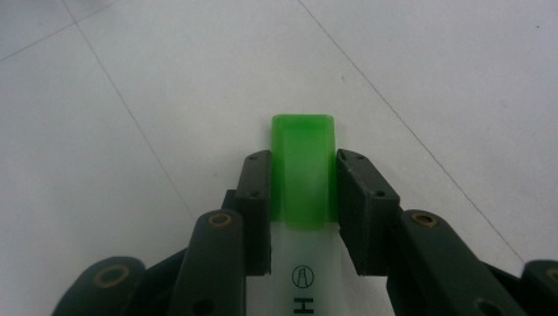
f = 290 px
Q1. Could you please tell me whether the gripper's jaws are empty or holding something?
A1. The gripper's jaws are holding an object between them.

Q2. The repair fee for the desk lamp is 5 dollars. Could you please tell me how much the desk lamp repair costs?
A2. The desk lamp repair costs 5 dollars.

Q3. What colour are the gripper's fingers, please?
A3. Black

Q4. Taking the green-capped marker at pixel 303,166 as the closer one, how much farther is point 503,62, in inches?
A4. 1.5 inches

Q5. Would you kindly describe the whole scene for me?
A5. A black two-fingered gripper is holding a pen-like object with a green end and a pale body that carries a small round logo and a dark letter. Beneath it is a plain, whitish surface crossed by a few thin dark lines.

